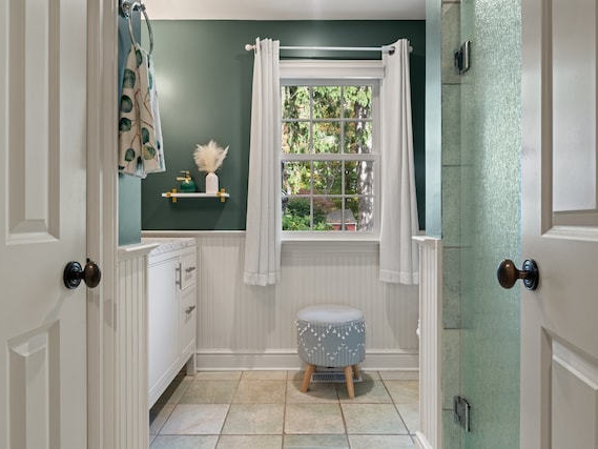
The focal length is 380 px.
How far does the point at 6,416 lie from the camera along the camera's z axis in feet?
2.46

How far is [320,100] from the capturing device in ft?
9.61

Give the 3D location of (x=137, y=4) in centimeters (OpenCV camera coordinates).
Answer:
(-62, -84, 144)

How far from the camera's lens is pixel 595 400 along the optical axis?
1.89 feet

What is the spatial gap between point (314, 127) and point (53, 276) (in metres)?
2.34

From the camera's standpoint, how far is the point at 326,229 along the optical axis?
295 cm

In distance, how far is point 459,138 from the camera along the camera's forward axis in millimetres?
1508

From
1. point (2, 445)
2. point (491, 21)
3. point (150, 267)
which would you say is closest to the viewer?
point (2, 445)

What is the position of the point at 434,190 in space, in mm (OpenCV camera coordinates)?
(577, -143, 1611)

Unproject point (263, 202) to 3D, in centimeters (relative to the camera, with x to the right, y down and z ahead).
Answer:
(-25, -16, 268)

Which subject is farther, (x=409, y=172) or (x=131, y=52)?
(x=409, y=172)

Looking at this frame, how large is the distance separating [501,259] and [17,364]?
4.32 feet

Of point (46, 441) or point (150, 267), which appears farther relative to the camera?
point (150, 267)

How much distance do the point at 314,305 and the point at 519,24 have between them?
2.09 m

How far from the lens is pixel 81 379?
103 centimetres

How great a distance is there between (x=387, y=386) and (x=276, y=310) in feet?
3.03

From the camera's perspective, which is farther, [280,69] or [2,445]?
[280,69]

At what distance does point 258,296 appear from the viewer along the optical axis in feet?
9.28

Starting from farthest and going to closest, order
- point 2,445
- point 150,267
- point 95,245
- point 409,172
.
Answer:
1. point 409,172
2. point 150,267
3. point 95,245
4. point 2,445

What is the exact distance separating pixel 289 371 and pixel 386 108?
80.9 inches

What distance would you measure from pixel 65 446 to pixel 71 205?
0.60 metres

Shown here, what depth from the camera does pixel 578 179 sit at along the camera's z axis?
0.63 m

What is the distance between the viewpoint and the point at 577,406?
622mm
